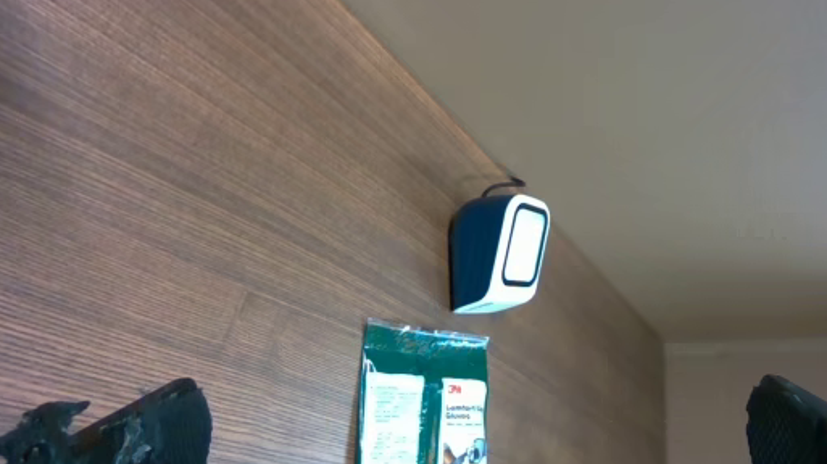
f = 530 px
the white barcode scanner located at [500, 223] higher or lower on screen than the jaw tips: higher
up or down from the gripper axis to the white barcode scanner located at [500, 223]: down
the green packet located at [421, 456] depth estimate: 0.43 m
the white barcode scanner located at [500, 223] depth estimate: 0.50 m
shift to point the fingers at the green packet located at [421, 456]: 0.05 m left and 0.29 m down
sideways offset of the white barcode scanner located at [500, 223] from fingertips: 0.02 m right
